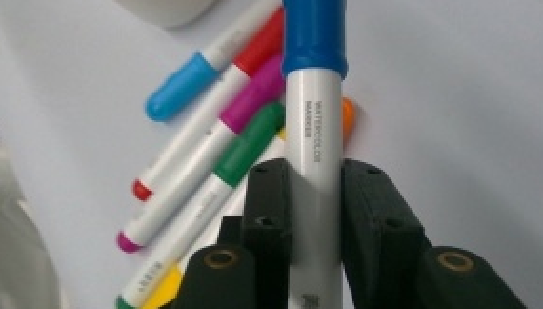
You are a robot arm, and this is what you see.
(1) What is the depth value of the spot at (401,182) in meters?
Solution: Looks like 0.186 metres.
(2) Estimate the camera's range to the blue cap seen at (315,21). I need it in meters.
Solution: It's 0.094 metres away.
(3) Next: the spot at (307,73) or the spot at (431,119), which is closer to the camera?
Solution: It looks like the spot at (307,73) is nearer.
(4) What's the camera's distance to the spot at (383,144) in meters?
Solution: Depth: 0.193 metres.
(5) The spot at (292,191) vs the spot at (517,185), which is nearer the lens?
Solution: The spot at (292,191) is closest.
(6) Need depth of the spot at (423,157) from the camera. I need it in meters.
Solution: Maybe 0.185 metres.
